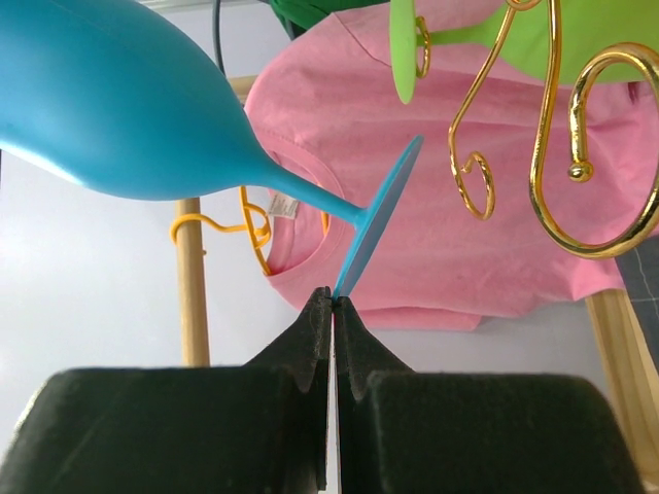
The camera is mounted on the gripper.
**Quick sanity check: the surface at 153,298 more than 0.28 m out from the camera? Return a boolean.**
True

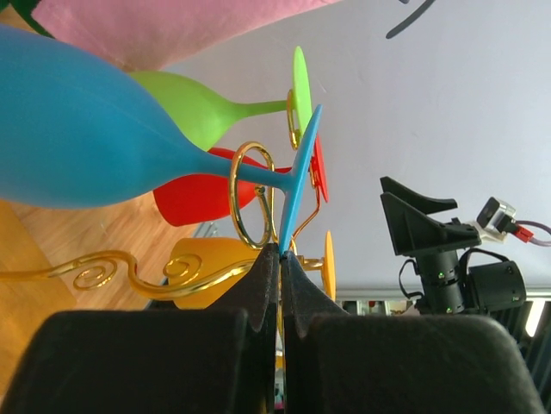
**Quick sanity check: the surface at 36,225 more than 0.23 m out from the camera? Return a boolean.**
True

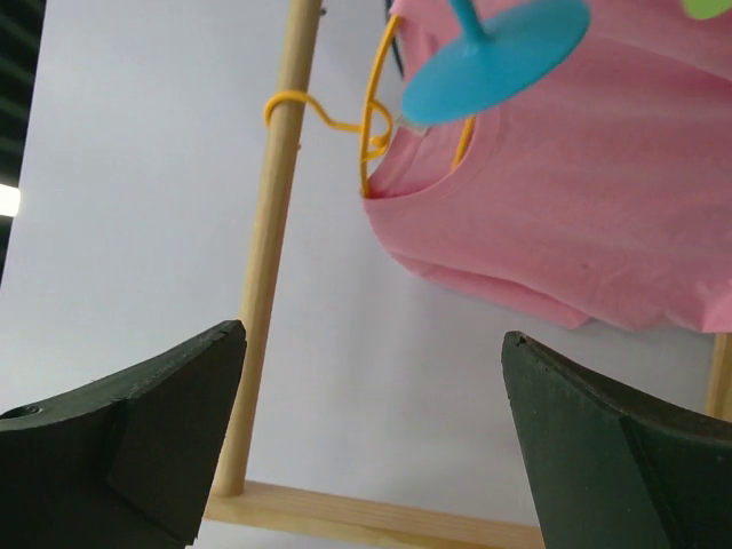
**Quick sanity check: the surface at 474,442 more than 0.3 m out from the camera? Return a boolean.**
True

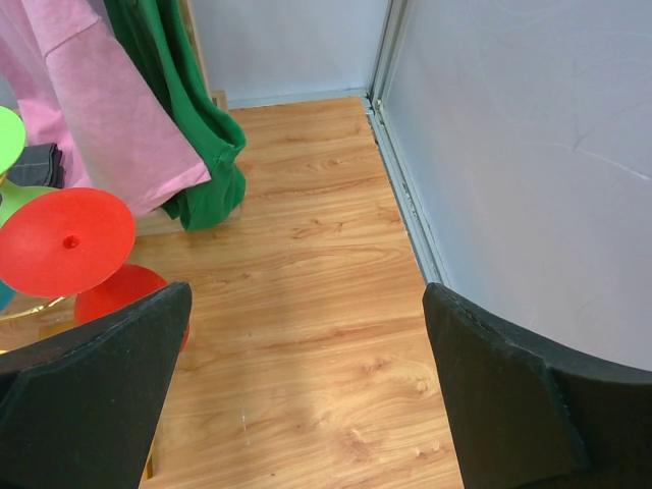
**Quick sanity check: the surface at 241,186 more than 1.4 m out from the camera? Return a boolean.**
False

